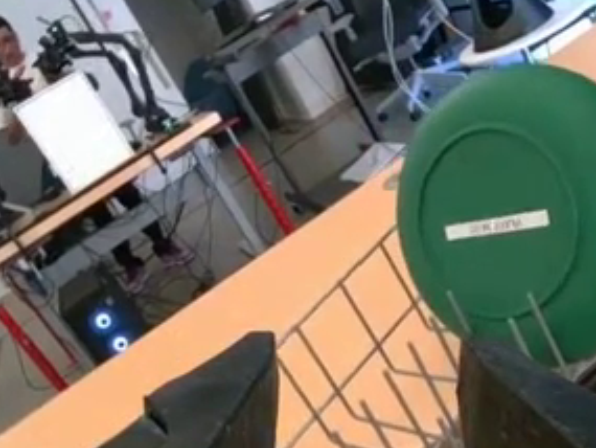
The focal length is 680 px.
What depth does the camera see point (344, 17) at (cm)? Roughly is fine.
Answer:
328
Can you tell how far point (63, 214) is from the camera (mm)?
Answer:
2605
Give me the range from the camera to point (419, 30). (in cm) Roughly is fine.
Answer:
354
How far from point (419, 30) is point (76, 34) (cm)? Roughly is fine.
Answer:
170
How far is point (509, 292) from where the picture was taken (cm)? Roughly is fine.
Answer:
49
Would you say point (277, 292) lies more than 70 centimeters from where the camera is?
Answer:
yes
